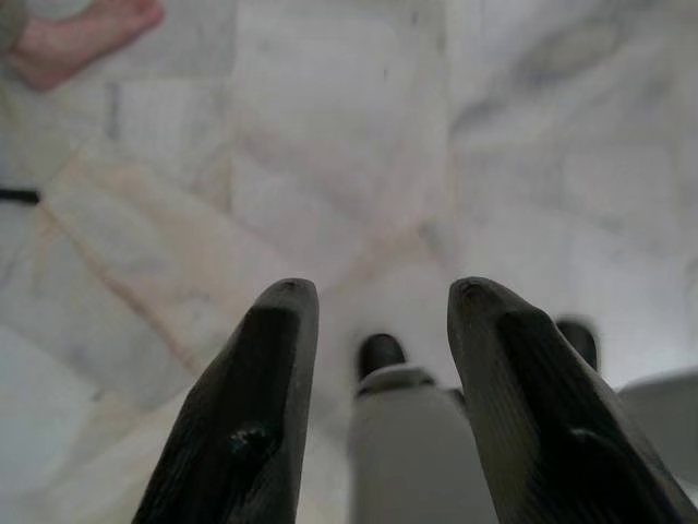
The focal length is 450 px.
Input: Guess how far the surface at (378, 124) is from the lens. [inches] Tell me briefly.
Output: Roughly 26 in.
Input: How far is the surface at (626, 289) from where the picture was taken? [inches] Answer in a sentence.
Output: It's about 25 in away.
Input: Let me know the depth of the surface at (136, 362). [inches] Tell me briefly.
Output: Roughly 26 in.
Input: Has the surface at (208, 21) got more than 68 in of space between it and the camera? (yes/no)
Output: no
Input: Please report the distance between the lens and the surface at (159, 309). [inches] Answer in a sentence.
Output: That's 26 in.
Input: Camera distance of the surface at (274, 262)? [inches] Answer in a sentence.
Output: It's 26 in away.
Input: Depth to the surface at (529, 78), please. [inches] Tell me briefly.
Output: About 26 in from the camera.
